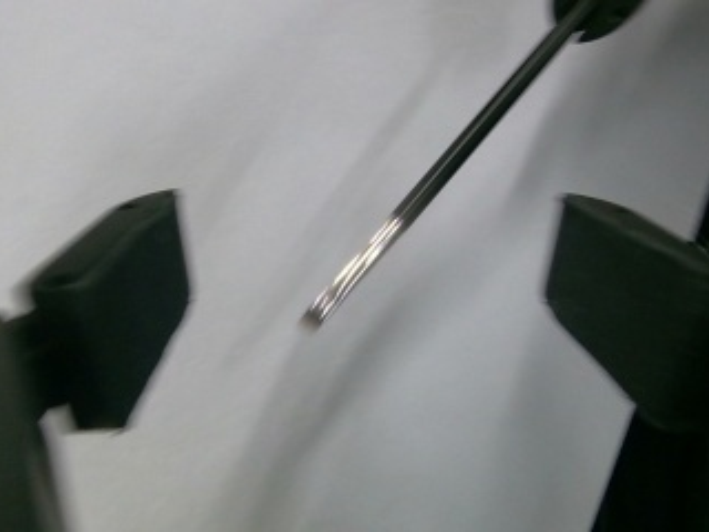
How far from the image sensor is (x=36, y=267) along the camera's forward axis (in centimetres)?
17.0

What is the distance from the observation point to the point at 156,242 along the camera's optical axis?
86 mm

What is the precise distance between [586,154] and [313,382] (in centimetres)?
13.4

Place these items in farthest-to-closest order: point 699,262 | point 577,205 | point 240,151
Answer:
point 240,151
point 577,205
point 699,262

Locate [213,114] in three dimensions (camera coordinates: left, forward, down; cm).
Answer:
(5.6, 18.9, -6.0)

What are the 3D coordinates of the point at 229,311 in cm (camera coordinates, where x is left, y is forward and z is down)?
(4.4, 16.7, 1.6)

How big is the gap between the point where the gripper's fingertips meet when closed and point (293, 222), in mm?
74

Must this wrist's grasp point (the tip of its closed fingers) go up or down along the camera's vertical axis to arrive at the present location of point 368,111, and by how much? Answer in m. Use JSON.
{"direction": "up", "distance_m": 0.057}

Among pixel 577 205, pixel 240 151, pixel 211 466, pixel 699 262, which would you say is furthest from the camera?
pixel 240 151

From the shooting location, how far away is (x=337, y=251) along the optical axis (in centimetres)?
17.4

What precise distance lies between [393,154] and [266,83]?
0.06 m

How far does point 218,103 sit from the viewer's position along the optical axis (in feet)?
0.63

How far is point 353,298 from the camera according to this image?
0.17 metres

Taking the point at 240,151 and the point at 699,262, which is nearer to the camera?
the point at 699,262

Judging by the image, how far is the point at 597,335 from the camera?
0.09m

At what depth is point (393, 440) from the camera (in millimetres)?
156

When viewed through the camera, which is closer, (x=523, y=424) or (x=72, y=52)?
(x=523, y=424)

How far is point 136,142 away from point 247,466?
0.13 meters

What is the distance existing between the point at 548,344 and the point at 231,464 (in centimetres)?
11.3

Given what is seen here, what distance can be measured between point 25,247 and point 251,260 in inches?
3.29

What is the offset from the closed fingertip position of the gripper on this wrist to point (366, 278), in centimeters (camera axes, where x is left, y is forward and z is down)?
(-0.2, 6.4, 0.9)

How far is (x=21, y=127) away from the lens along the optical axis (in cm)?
18.6

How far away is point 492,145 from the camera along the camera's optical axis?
7.39 inches

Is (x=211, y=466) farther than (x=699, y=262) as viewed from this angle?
Yes

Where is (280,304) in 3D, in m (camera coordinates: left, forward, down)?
(0.026, 0.168, 0.014)

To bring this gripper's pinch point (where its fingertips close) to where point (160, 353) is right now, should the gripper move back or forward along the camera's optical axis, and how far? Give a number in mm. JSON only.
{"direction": "back", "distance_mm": 20}
